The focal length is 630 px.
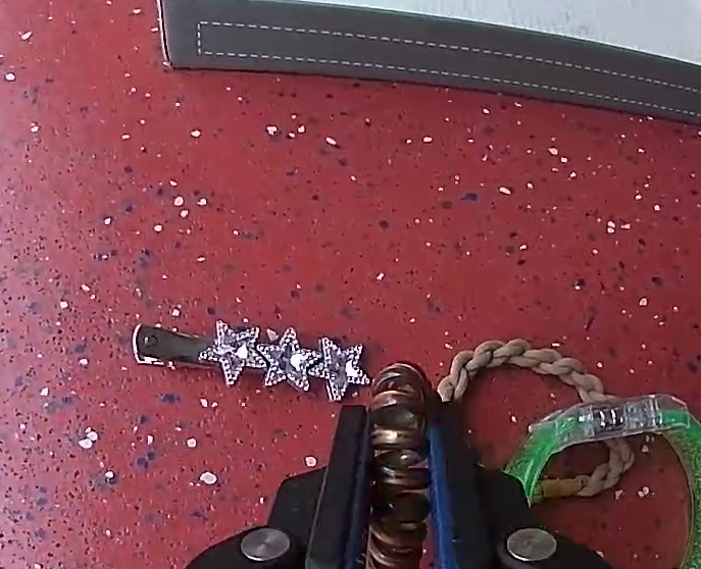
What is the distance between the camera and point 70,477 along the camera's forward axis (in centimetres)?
14.9

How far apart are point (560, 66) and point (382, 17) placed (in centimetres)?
6.8

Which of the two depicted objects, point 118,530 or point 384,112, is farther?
point 384,112

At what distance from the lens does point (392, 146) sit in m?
0.206

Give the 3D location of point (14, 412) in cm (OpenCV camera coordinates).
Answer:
(-9.2, 3.5, 15.2)

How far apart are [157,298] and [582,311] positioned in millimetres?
130

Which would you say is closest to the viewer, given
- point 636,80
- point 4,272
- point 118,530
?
point 118,530

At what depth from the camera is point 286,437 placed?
16.3cm

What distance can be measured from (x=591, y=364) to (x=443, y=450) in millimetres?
107

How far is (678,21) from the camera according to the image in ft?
0.860

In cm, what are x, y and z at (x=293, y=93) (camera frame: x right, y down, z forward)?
(-2.0, -6.5, 20.8)

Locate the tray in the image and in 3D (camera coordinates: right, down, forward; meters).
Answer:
[478, 64], at (0.044, -0.076, 0.206)

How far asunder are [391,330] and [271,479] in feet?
0.177

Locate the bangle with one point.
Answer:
(651, 462)

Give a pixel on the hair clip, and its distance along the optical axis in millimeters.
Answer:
(258, 355), 161 millimeters

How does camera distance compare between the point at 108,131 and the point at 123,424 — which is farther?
the point at 108,131

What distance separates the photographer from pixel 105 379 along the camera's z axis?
161 mm

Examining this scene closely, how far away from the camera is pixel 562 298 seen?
0.629 feet

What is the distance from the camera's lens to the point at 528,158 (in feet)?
0.697

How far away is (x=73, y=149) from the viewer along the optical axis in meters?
0.187
